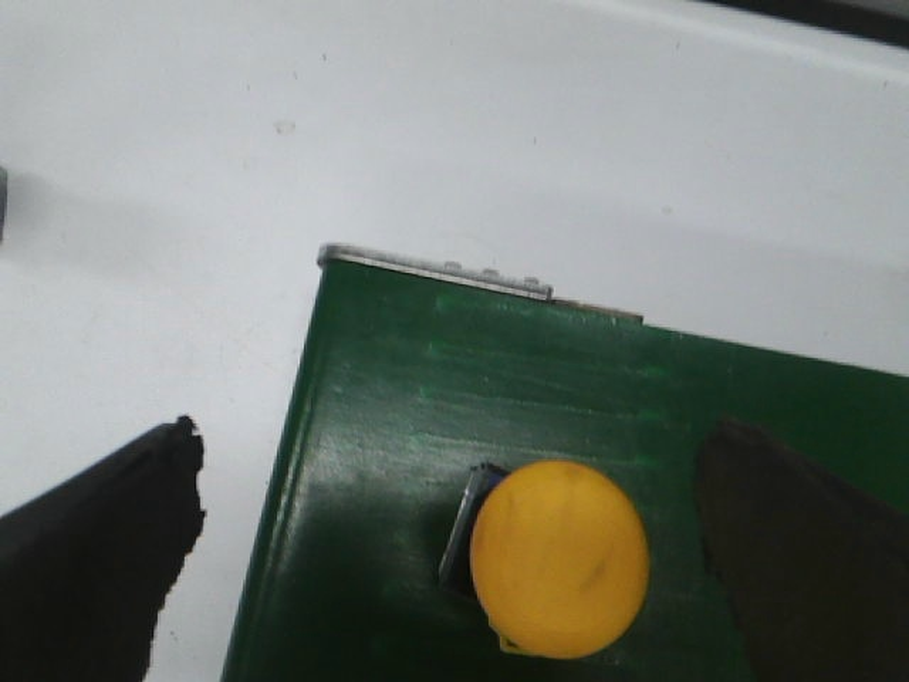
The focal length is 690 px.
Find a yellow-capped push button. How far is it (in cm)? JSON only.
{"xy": [560, 561], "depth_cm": 14.6}
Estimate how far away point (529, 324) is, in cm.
23.3
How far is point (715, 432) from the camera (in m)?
0.100
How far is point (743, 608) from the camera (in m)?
0.090
